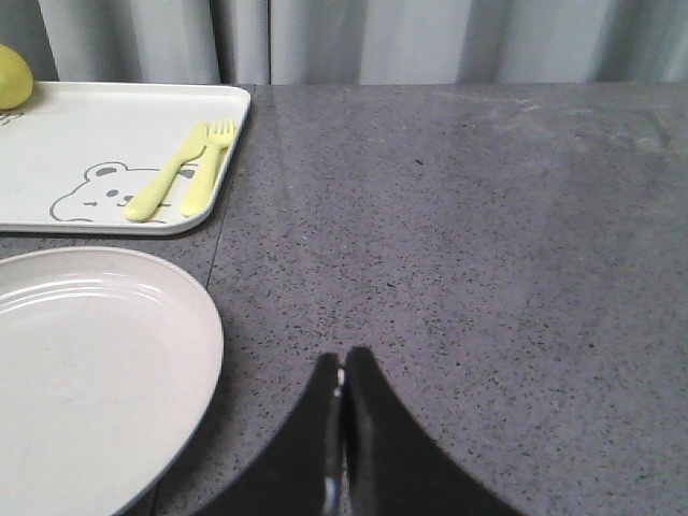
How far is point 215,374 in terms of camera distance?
10.57 inches

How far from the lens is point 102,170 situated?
1.555ft

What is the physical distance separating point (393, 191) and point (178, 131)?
23.4 centimetres

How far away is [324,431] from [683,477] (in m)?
0.26

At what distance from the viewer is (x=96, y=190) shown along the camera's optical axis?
448 mm

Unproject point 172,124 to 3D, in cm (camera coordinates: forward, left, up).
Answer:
(55.2, 17.4, 12.6)

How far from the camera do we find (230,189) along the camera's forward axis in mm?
460

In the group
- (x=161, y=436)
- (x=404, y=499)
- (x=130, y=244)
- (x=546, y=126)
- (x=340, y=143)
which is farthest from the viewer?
(x=546, y=126)

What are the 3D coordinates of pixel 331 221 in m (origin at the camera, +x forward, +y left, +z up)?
(0.425, 0.007, 0.019)

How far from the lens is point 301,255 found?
389 mm

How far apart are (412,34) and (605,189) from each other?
0.31 m

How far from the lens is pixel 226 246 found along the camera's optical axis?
0.40 m

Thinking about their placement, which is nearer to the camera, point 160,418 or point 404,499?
point 404,499

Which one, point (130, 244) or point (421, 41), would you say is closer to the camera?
point (130, 244)

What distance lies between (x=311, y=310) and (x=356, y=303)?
3.0 cm

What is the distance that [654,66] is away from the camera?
2.272 ft

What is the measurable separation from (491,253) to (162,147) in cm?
32.1

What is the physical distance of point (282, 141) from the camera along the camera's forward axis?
1.758ft

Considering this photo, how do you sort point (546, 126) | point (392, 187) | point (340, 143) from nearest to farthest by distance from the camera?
1. point (392, 187)
2. point (340, 143)
3. point (546, 126)

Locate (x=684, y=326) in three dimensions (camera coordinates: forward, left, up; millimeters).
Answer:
(338, -218, -51)

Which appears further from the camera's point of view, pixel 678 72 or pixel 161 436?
pixel 678 72

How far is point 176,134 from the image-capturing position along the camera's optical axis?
20.93 inches

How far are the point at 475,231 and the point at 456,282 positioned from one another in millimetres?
66
